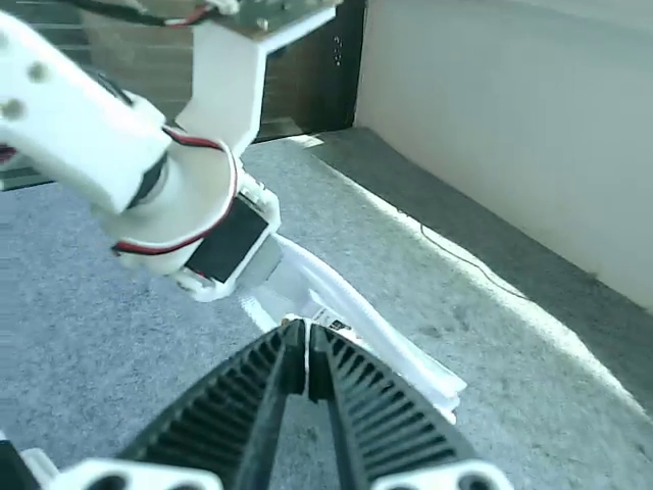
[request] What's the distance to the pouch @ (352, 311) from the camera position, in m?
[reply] about 0.207m
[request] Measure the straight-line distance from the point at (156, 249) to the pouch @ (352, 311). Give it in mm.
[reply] about 92mm
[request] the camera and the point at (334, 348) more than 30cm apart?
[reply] no
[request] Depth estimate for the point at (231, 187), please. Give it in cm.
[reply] about 15.1cm
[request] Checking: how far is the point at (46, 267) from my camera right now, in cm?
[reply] about 43.5cm
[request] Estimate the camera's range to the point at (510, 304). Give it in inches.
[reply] about 17.6in
